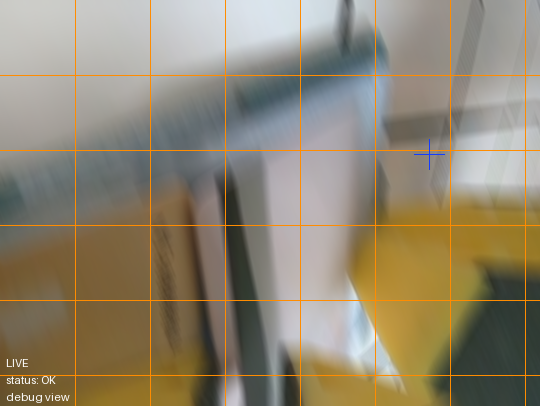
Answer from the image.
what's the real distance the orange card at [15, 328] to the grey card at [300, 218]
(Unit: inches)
2.5
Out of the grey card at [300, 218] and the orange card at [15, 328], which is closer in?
orange card
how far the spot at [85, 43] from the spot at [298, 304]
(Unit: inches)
3.0
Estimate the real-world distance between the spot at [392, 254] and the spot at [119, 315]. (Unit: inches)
3.0
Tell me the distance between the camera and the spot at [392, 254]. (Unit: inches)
5.0
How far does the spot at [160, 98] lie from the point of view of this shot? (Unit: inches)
3.2
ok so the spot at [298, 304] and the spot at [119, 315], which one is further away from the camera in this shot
spot at [298, 304]
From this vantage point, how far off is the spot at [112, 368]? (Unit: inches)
3.0
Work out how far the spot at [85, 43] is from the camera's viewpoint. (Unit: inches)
2.7
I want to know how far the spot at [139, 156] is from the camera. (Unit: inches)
3.1
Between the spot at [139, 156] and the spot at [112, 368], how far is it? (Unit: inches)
1.4
